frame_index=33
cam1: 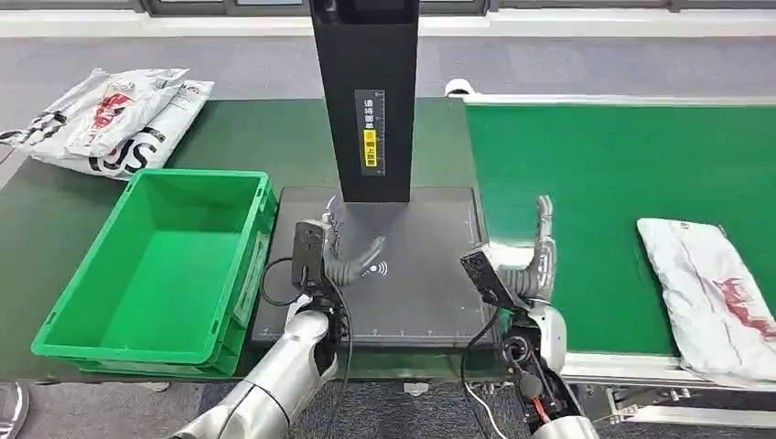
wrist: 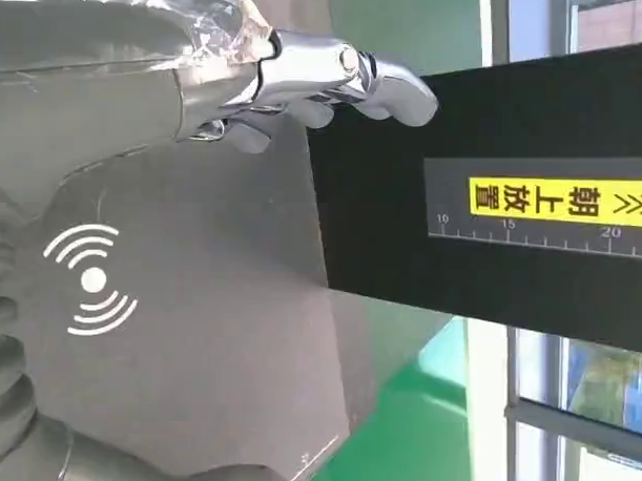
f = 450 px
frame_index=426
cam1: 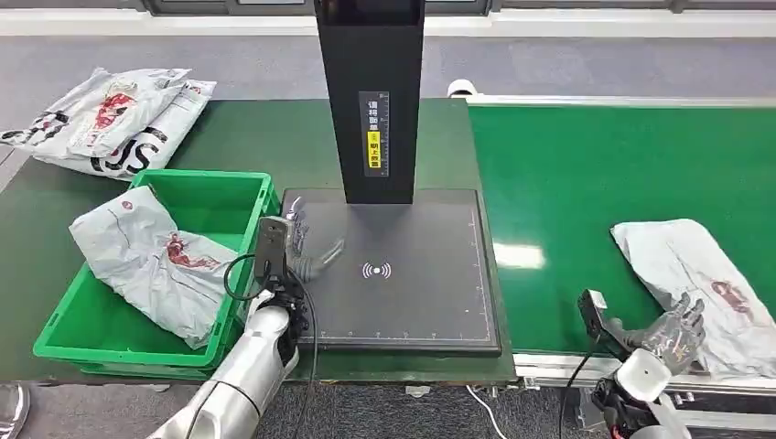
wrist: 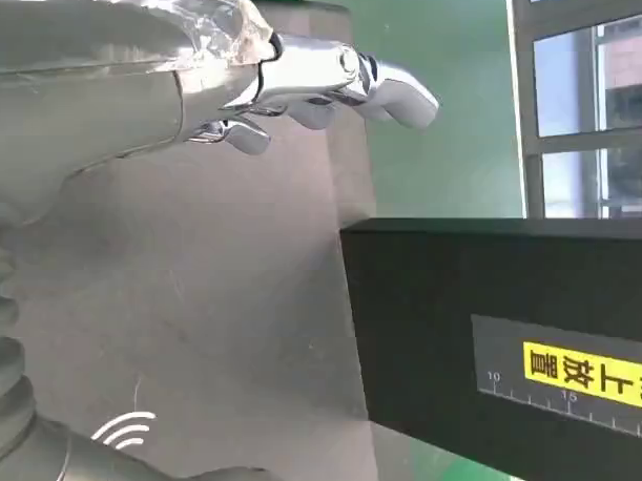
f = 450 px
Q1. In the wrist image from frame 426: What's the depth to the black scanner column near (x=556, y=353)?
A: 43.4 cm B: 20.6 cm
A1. B

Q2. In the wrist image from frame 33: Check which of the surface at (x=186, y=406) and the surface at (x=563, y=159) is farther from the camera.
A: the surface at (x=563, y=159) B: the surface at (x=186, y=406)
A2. B

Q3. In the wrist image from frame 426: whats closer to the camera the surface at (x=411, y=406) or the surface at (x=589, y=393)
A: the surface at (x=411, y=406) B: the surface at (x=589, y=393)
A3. B

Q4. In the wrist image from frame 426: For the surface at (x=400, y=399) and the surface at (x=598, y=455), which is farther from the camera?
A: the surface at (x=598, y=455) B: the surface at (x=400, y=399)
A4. B

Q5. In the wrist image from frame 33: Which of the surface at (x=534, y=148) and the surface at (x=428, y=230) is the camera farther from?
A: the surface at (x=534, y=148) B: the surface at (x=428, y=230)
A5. B

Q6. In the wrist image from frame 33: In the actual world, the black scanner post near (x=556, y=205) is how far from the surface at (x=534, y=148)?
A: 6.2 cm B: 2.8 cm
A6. B

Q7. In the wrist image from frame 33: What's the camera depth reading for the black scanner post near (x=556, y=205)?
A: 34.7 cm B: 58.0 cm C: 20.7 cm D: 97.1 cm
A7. C

